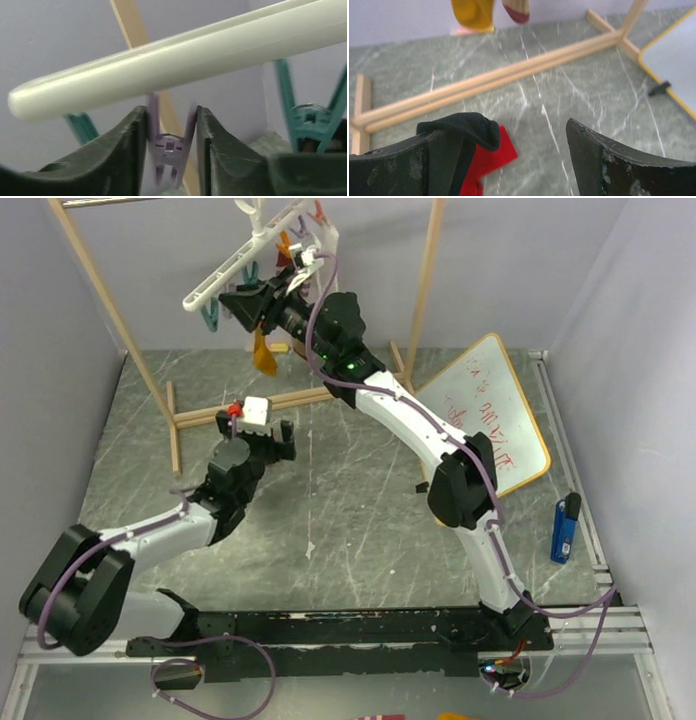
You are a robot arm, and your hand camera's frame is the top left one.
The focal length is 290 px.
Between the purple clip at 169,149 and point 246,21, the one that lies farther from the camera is the purple clip at 169,149.
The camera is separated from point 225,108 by 69.1 centimeters.
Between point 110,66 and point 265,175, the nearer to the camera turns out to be point 265,175.
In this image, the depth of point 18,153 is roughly 56.0 centimeters.
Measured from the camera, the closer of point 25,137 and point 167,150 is point 167,150.
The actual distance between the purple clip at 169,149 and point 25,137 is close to 49.6 centimeters.
